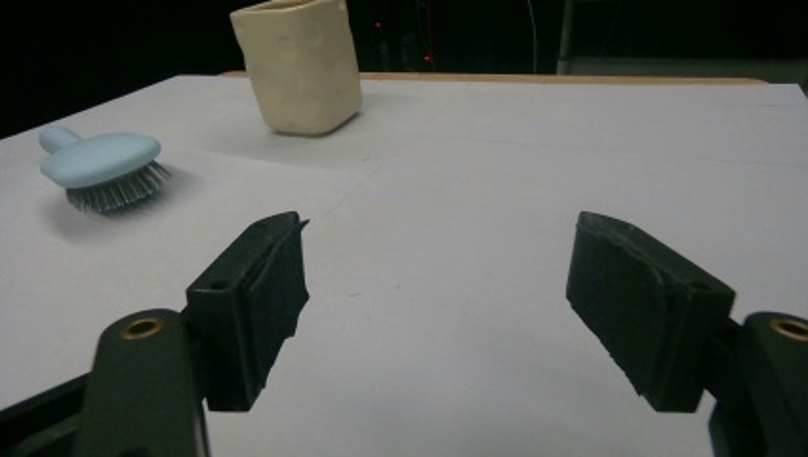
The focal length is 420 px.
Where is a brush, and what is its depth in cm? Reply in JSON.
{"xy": [105, 168], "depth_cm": 27.1}
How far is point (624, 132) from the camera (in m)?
0.313
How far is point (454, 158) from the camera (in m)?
0.310
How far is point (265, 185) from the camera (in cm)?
31.4
